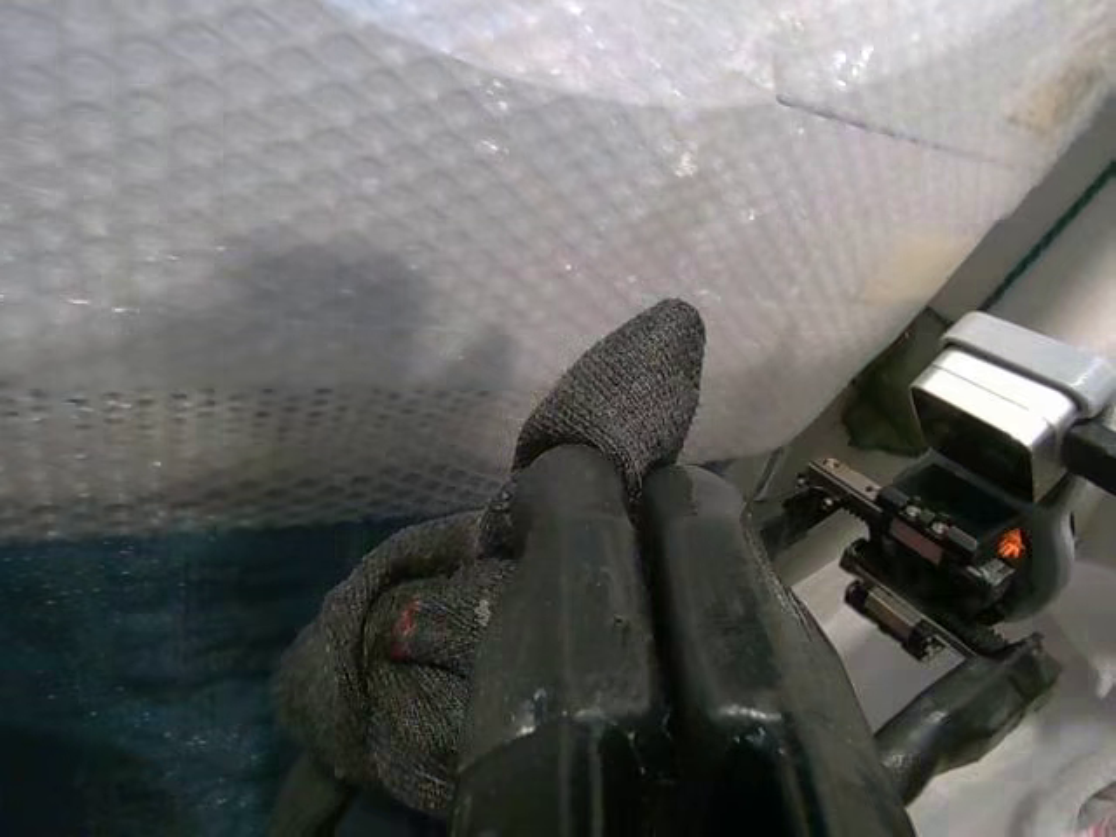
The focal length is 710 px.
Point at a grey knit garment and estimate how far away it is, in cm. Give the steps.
Location: (374, 679)
Opposite edges: (338, 776), (633, 319)
Size in pixels = √((633 - 338)² + (776 - 319)²) = 544 px
True size ≈ 7.7 cm
Depth = focal length · true size / size in pixels = 710 · 7.7 / 544 = 10.0 cm
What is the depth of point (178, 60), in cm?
13.1
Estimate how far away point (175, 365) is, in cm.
17.5
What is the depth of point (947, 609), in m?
0.21
